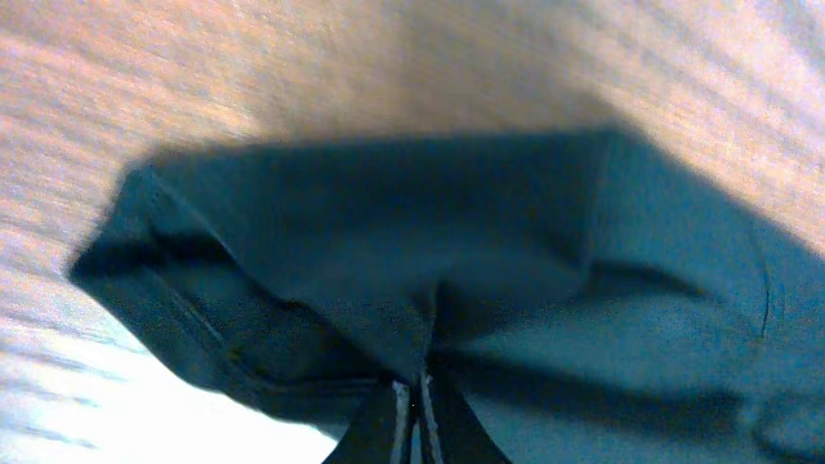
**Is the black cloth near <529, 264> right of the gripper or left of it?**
Right.

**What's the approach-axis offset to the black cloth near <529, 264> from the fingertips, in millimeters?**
Approx. 42 millimeters.

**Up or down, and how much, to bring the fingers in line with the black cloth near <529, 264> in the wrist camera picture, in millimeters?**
6 millimeters up.

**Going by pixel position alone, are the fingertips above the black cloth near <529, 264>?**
No.

